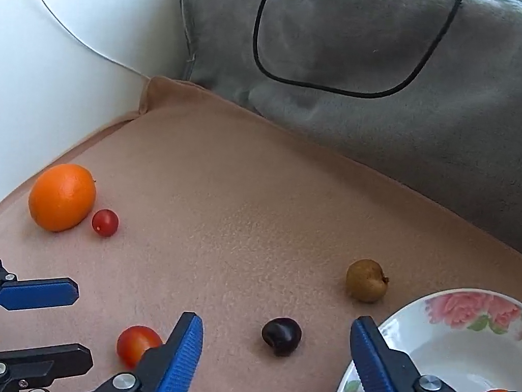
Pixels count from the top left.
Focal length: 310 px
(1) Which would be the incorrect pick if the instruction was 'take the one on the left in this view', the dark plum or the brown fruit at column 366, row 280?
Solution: The brown fruit
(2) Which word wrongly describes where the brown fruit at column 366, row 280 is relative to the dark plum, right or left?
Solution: Left
